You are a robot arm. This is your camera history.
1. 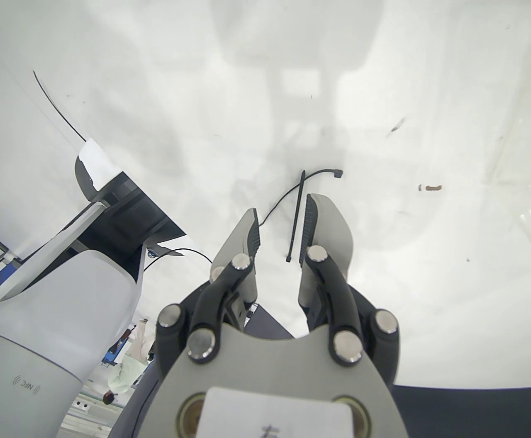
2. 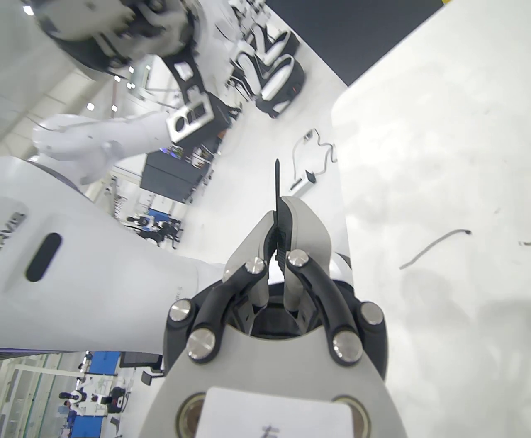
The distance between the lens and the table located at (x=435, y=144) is 29.4 cm.
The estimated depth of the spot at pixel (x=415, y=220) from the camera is 28.1 cm.
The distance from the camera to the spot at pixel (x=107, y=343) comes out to 31.4 cm.
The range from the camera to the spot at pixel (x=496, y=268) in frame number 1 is 14.1 cm.
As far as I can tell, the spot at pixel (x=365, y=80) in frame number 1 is 9.0 cm from the camera.
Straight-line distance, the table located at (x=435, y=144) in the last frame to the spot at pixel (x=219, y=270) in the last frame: 52.7 cm.
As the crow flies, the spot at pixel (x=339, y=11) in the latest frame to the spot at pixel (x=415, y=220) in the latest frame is 146.0 cm.
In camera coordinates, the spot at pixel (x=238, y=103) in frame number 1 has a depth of 10.8 cm.
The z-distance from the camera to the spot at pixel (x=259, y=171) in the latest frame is 249.1 cm.
